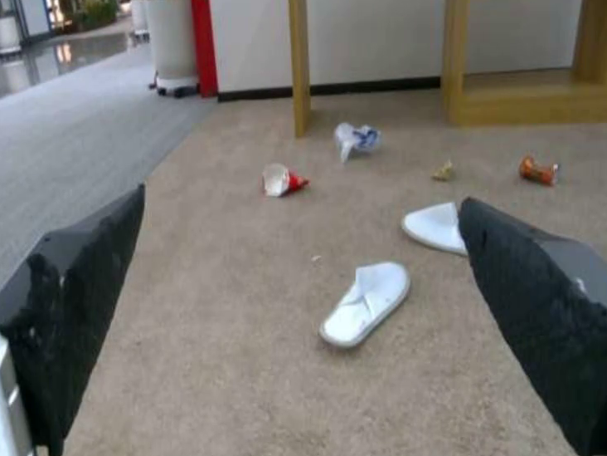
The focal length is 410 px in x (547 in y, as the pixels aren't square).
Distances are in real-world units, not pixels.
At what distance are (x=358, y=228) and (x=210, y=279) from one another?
0.416 m

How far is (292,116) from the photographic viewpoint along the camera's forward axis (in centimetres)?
200.5

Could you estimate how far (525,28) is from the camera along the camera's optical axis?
81.90 inches

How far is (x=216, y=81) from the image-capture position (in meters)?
2.429

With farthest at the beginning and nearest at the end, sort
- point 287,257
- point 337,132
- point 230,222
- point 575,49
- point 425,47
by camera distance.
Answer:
point 425,47, point 575,49, point 337,132, point 230,222, point 287,257

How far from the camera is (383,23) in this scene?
2.152 meters

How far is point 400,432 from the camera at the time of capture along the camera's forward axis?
25.65 inches

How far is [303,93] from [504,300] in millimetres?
1723

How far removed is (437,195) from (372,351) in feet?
1.930

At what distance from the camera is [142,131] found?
6.750 feet

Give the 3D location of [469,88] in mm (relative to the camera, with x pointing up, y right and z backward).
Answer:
(445, 699, -1768)

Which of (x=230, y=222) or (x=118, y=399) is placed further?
(x=230, y=222)

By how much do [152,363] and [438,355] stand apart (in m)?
0.545

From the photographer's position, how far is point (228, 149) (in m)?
1.709

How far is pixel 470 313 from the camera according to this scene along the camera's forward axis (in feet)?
2.791

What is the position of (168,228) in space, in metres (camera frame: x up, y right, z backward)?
(-0.002, -0.412, -1.203)

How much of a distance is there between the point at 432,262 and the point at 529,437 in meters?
0.398

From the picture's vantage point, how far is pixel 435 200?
4.025 feet

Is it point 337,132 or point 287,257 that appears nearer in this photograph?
point 287,257

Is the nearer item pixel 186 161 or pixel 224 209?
pixel 224 209

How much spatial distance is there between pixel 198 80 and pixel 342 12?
944 mm

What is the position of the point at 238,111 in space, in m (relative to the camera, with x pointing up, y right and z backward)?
(0.475, -0.360, -2.177)

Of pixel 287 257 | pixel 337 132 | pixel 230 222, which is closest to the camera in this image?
pixel 287 257
